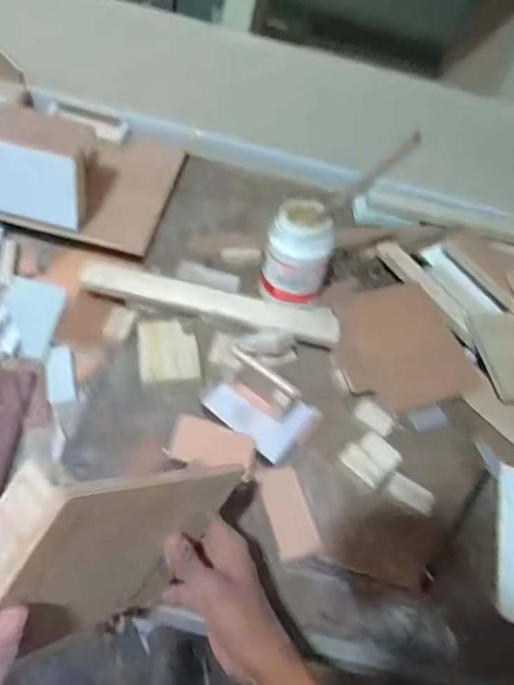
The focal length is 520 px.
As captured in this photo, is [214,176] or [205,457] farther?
[214,176]

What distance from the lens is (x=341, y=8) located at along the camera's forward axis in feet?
4.39

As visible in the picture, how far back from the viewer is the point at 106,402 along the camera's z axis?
564 millimetres

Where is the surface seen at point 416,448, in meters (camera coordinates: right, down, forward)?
(0.179, 0.119, 0.611)

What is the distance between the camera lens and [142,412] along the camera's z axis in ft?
1.89

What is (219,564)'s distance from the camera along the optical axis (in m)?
0.39

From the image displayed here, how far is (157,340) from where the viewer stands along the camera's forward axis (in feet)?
1.95

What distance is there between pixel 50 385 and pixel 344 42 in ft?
4.19

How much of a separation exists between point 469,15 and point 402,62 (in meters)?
0.23

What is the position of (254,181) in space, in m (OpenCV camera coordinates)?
(-0.005, -0.264, 0.832)

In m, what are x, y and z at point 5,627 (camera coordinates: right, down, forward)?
(-0.118, 0.132, 0.245)

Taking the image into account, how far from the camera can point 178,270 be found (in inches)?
27.15

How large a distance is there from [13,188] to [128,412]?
0.33m

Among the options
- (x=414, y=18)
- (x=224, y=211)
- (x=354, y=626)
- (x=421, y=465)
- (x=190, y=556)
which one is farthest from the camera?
(x=414, y=18)

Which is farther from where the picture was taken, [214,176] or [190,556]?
[214,176]

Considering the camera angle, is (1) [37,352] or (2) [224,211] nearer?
(1) [37,352]

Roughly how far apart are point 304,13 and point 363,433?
1350mm

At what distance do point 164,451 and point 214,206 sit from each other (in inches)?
16.47

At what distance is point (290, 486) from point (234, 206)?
448mm

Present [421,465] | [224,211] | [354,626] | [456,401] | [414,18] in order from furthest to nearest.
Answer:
[414,18] → [224,211] → [456,401] → [421,465] → [354,626]

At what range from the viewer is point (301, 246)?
612 mm

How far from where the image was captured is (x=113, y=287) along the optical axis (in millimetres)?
646

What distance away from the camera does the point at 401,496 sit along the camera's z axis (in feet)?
1.84
